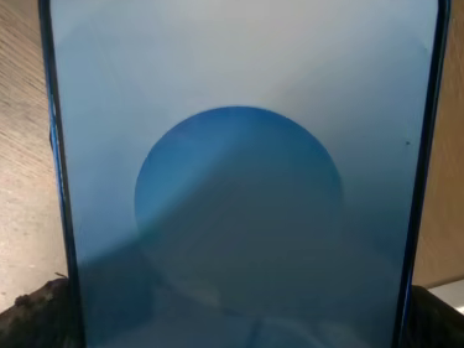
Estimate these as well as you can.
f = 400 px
How far does the phone near (244, 62) sit from the gripper fingertips? Roughly is fine. Answer: 57mm
